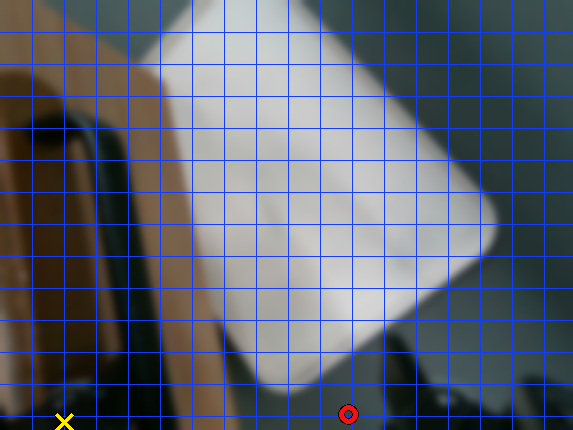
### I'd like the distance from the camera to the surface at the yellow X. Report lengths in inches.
3.6 inches.

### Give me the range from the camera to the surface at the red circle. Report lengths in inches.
14.3 inches.

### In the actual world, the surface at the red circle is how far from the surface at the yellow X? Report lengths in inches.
12.9 inches.

